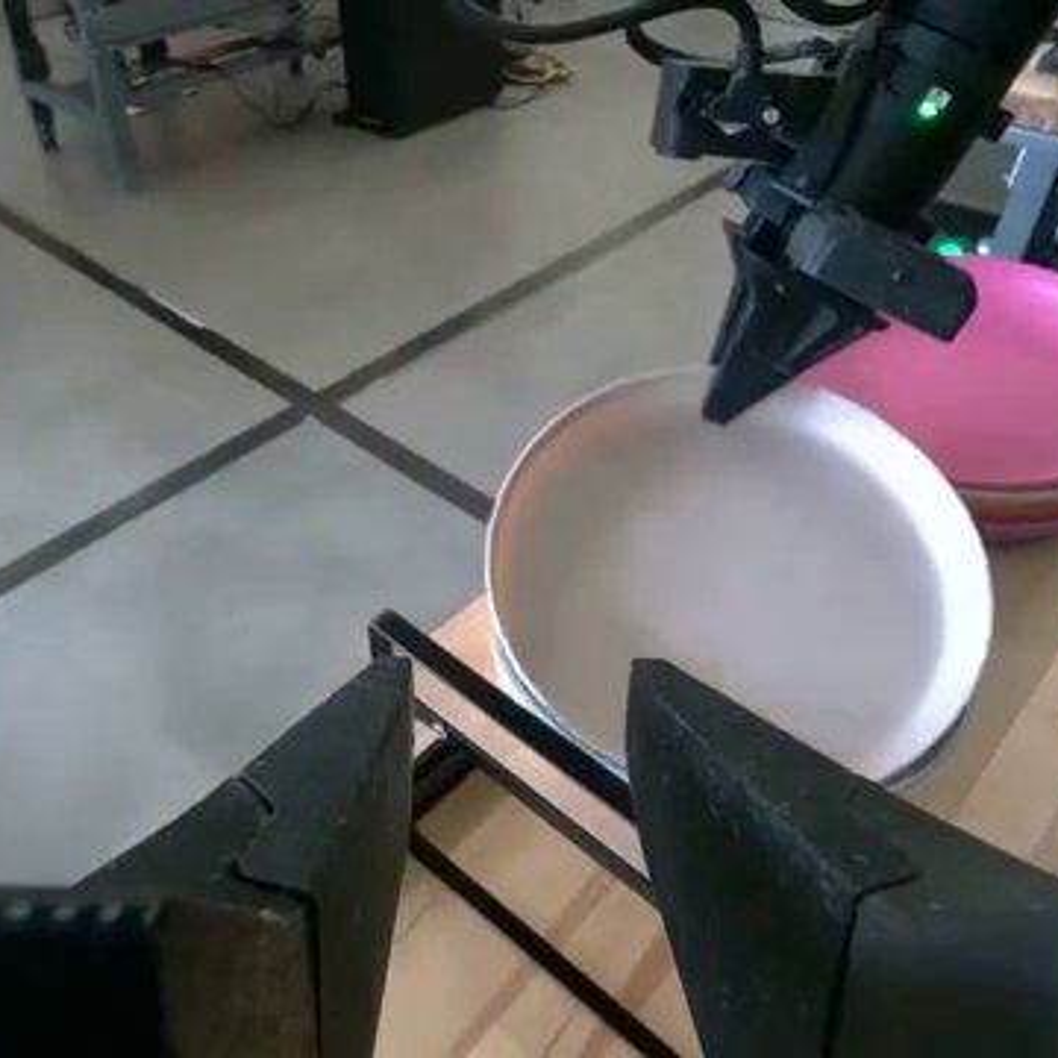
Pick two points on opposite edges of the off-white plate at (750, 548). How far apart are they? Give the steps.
Real size ≈ 18.9 cm
Edges: (490, 556), (989, 588)
Size in pixels = √((989 - 490)² + (588 - 556)²) = 500 px
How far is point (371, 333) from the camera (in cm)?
263.0
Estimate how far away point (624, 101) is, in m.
4.03
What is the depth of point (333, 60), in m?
4.14
